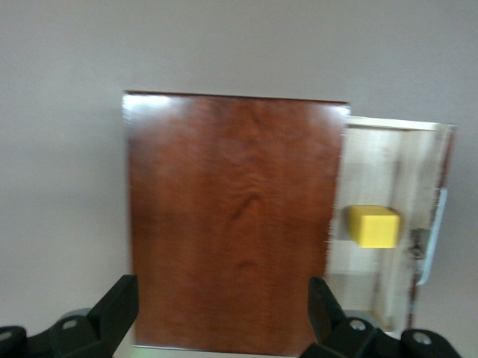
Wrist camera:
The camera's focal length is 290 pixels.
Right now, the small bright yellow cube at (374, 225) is 31 centimeters from the gripper tips.
